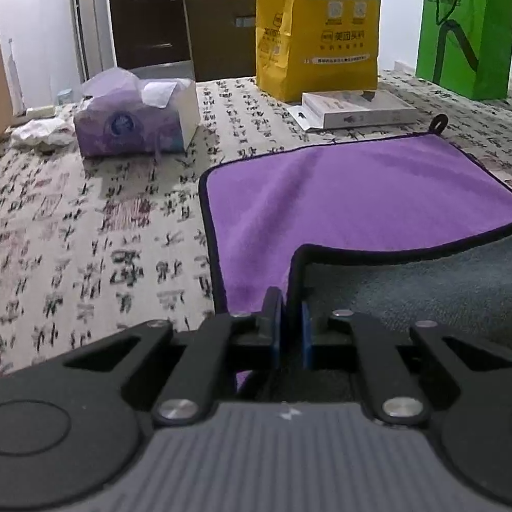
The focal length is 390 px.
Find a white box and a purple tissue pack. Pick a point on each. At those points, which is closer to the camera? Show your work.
White box: pixel (326, 111), depth ≈ 46.2 cm
Purple tissue pack: pixel (129, 115), depth ≈ 38.7 cm
Depths: 38.7 < 46.2
Closer: purple tissue pack
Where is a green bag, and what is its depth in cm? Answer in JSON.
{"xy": [467, 34], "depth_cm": 57.7}
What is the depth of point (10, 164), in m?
0.417
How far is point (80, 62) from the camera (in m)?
3.072
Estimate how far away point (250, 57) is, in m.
1.198
